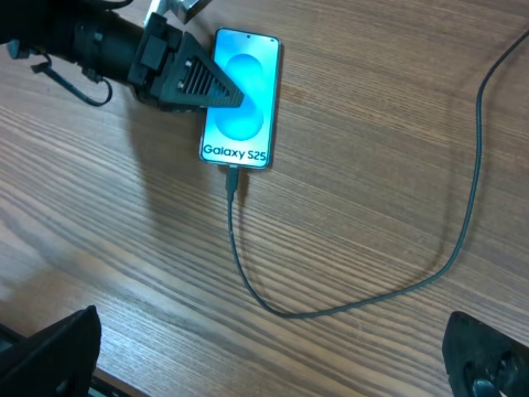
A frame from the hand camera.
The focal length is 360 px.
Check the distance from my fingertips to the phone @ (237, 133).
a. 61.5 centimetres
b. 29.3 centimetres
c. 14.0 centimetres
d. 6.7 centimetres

b

